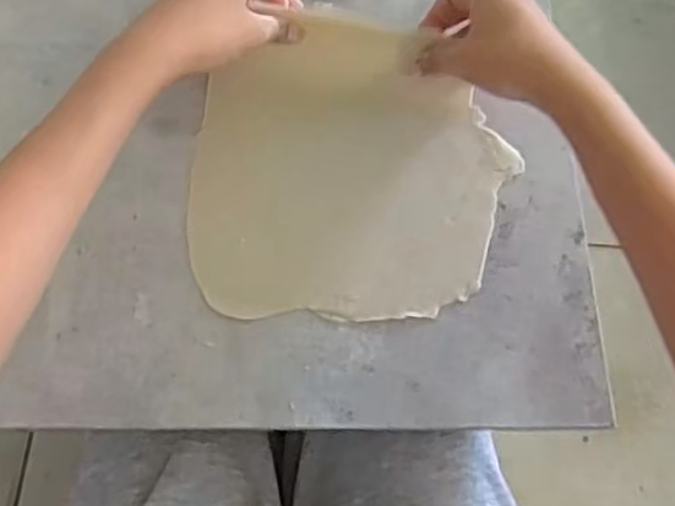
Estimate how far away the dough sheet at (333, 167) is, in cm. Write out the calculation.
Edges: (191, 165), (523, 165)
Actual span: about 20.4 cm
Span in the image = 523 - 191 = 332 px
Focal length: about 760 px
Distance from the camera = focal length * actual span / span in the image = 760 * 20.4 / 332 = 46.7 cm
